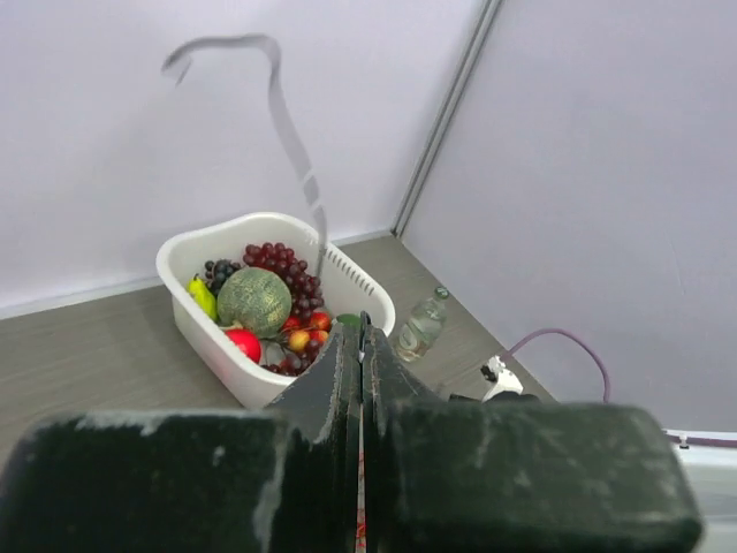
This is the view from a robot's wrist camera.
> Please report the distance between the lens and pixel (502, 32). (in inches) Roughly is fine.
34 inches.
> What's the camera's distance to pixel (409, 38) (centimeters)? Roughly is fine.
82 centimeters.
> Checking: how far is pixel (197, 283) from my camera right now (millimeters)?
729 millimeters.
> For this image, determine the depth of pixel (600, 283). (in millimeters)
825 millimeters.
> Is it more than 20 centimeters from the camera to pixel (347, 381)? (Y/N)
N.
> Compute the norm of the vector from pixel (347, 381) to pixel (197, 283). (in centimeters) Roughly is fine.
69 centimeters.
